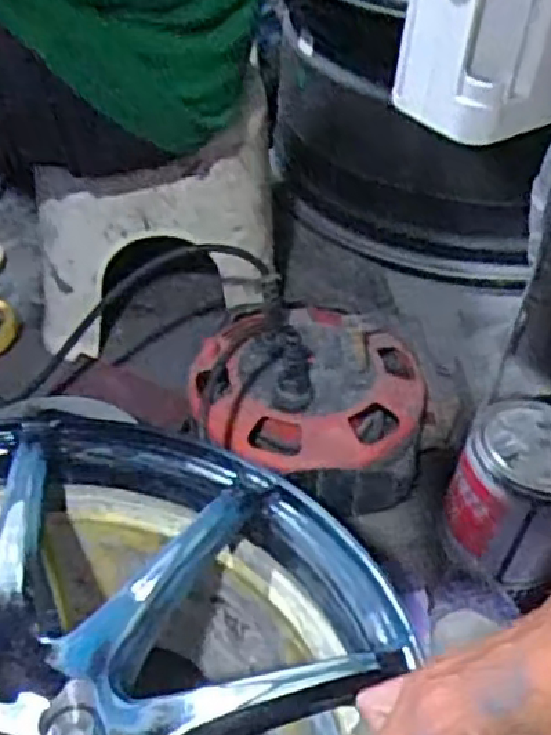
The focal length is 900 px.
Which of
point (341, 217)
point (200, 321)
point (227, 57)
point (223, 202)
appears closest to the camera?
point (227, 57)

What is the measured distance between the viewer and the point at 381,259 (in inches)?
40.38

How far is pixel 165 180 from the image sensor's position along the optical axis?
774 mm

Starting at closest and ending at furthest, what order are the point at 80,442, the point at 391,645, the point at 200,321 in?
the point at 391,645
the point at 80,442
the point at 200,321

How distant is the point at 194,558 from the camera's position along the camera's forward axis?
48.5 centimetres

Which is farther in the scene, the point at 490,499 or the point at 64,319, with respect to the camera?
the point at 64,319

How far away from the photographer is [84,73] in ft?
2.09

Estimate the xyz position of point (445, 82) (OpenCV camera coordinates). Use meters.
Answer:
(0.119, -0.199, 0.634)

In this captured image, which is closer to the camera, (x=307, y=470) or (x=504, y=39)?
(x=504, y=39)

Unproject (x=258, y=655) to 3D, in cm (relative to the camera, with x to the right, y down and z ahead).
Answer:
(-1.1, 18.7, 58.2)

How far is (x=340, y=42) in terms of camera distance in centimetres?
90.3

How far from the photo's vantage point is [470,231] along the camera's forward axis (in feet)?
3.23

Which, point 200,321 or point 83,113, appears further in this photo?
point 200,321

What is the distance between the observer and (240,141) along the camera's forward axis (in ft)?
2.58

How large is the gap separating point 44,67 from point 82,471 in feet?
0.92

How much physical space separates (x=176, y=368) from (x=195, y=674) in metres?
0.31

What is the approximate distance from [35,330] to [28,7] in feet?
1.12

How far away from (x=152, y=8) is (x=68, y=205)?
0.20 metres

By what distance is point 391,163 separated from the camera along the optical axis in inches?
38.12

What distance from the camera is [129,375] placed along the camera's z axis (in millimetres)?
823

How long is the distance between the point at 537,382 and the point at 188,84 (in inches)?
14.88

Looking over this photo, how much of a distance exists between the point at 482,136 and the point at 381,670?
0.40 m

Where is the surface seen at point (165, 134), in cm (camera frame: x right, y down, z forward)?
(-8.4, -17.7, 69.8)
